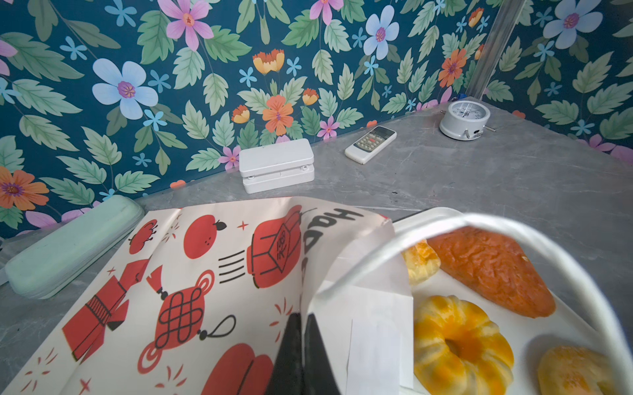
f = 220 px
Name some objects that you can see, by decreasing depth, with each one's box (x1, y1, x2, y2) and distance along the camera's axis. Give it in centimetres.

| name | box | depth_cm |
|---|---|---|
| white remote control | [345, 126, 397, 164] | 47.9 |
| white round clock | [439, 100, 490, 141] | 46.8 |
| white plastic box | [240, 139, 315, 194] | 40.4 |
| light green case | [5, 195, 144, 299] | 30.7 |
| round bread bun | [402, 240, 441, 286] | 26.5 |
| brown bread loaf | [427, 227, 556, 318] | 25.3 |
| white tray | [394, 207, 603, 395] | 24.2 |
| round bread bun | [414, 296, 514, 395] | 22.1 |

